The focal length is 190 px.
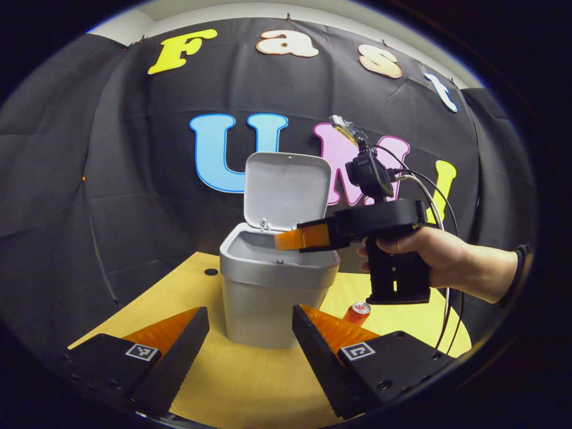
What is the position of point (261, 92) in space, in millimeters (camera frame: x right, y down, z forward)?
(-57, -449, 497)

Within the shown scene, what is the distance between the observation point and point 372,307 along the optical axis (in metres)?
0.55

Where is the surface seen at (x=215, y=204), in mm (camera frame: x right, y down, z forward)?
(-249, -44, 647)

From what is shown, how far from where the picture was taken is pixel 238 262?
0.898 ft

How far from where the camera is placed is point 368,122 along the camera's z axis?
53.6 cm

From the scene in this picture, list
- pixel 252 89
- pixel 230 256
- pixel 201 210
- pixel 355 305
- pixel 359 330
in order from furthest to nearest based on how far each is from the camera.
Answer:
pixel 201 210 > pixel 252 89 > pixel 355 305 > pixel 230 256 > pixel 359 330

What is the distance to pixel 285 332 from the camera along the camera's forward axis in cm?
33.2

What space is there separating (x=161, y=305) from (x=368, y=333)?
583 mm

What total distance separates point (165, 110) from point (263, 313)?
0.76 metres

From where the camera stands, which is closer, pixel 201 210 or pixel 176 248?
pixel 201 210

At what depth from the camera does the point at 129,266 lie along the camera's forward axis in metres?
0.58

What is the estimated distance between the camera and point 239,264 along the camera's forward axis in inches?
10.82

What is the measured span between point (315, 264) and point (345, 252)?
34.3 cm

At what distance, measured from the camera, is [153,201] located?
628 millimetres

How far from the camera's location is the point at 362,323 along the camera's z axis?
0.40 metres

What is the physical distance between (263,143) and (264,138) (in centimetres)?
1.9

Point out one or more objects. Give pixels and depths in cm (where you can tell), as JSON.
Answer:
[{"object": "pop can", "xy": [357, 311], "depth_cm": 39.3}, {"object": "bench", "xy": [251, 382]}, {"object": "bin", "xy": [274, 286], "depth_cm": 28.4}, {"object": "lid", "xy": [286, 190], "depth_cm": 43.2}]

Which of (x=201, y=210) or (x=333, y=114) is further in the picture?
(x=201, y=210)
